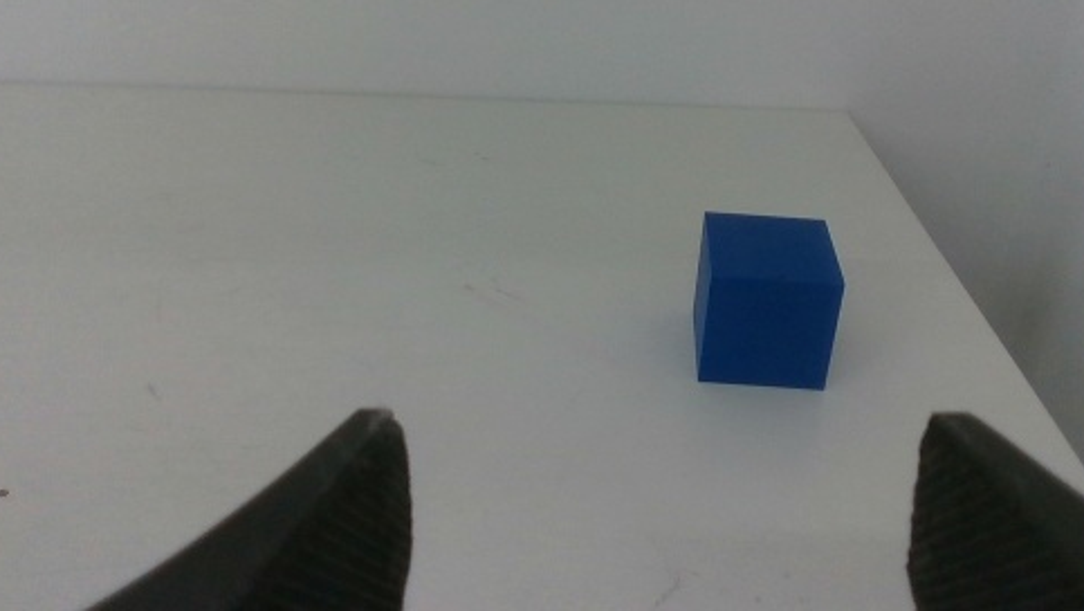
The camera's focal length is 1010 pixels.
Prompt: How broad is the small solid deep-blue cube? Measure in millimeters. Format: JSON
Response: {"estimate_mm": 52}

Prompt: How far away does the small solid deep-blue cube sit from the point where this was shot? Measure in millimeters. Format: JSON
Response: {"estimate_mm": 368}

